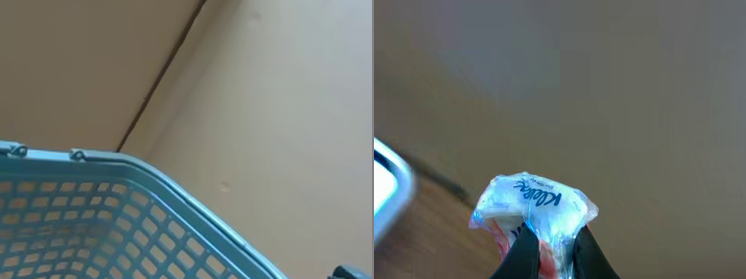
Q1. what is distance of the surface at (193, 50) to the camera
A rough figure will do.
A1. 0.95 m.

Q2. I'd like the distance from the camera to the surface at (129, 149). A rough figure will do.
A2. 0.98 m.

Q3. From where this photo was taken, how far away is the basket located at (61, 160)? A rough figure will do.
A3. 0.52 m.

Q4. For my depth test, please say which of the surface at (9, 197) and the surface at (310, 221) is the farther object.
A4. The surface at (310, 221).

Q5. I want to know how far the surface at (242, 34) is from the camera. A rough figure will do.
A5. 0.95 m.

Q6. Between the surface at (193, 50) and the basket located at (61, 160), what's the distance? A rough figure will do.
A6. 0.50 m.

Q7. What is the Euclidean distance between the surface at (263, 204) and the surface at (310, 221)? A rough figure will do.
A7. 0.09 m.

